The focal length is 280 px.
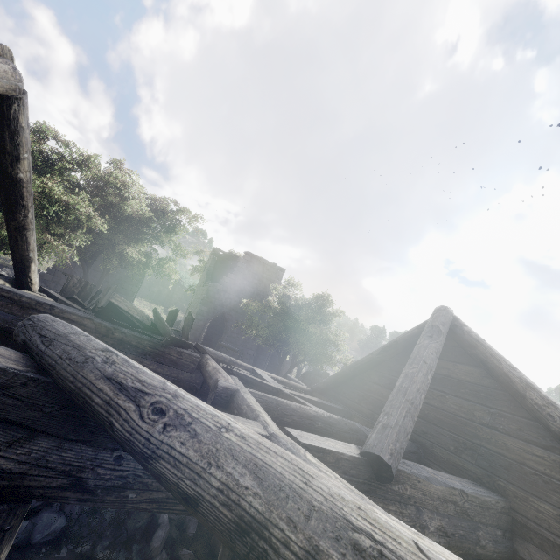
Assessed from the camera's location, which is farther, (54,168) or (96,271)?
(96,271)

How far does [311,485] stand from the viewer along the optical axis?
1144 mm

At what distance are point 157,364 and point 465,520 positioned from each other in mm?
6008

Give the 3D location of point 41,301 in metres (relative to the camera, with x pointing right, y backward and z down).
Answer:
(-4.67, -5.48, 0.42)

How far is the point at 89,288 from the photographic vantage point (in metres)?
7.20

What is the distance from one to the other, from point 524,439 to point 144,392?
6065 mm

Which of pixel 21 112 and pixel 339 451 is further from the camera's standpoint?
pixel 21 112

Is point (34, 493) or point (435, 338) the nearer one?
point (34, 493)

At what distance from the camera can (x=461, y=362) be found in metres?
6.15

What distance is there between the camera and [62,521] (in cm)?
543

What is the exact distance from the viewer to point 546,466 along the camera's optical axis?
4312 mm

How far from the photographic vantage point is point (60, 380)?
2.06 m

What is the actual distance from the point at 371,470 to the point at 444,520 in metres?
1.46

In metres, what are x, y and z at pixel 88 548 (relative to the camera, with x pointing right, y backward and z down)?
(-3.67, -5.37, 5.14)

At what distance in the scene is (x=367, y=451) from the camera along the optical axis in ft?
11.3

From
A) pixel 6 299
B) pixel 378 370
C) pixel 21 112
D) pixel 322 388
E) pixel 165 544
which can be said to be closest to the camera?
pixel 21 112

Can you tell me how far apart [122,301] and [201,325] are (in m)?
17.0

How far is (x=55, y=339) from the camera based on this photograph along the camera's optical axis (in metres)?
2.41

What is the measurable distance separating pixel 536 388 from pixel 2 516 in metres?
6.96

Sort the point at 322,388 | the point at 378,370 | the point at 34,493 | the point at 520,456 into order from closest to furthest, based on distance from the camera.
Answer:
the point at 34,493 < the point at 520,456 < the point at 378,370 < the point at 322,388

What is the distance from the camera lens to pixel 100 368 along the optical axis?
1.97 metres

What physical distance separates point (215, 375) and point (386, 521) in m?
4.73

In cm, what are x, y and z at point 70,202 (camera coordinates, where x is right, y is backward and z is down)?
(-648, -866, -239)
